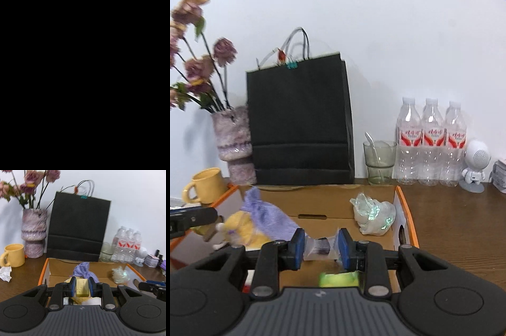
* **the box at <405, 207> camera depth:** 10.7 in
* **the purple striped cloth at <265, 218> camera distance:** 9.9 in
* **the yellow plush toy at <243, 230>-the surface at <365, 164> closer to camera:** The yellow plush toy at <243, 230>
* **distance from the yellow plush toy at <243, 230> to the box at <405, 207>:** 9.3 in
